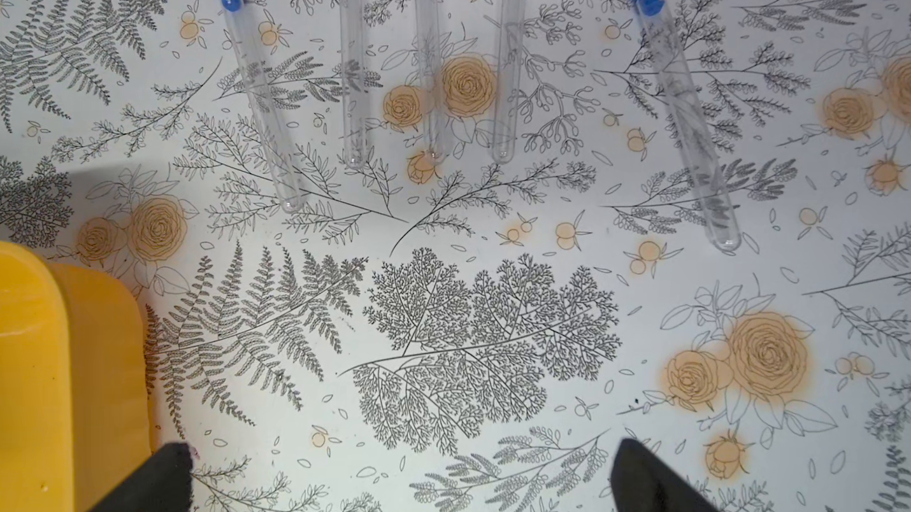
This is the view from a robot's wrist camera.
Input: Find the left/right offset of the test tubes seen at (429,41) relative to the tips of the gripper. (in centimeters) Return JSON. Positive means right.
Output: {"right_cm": 2.0}
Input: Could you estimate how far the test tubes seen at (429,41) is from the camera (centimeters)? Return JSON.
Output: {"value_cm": 27.7}
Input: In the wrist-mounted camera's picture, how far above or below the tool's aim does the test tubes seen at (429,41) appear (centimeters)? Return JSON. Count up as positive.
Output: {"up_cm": 6.1}
